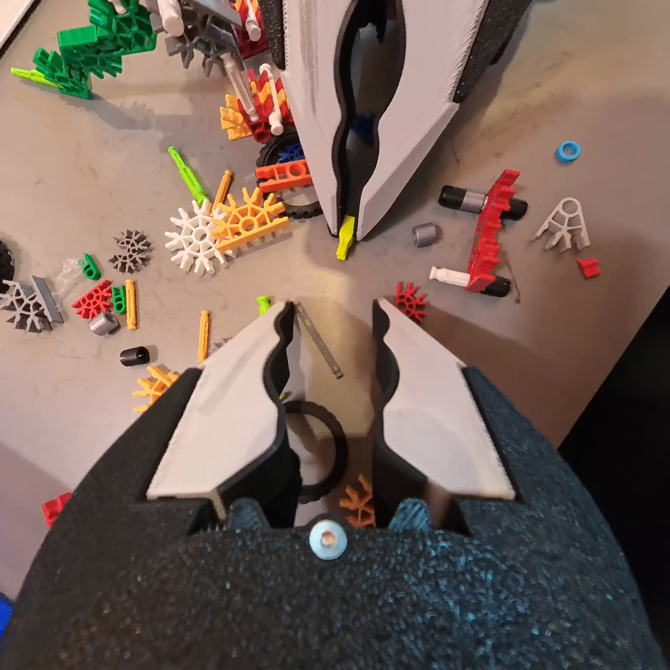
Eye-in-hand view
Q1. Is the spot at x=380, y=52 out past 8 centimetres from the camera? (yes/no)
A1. Yes.

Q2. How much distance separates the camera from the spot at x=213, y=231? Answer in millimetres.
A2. 153

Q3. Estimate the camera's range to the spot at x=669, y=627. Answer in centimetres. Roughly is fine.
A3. 9

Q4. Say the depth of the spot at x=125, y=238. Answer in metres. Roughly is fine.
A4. 0.17

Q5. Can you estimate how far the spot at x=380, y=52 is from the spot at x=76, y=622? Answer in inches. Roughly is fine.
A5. 9

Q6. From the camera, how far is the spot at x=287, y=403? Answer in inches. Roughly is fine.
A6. 6

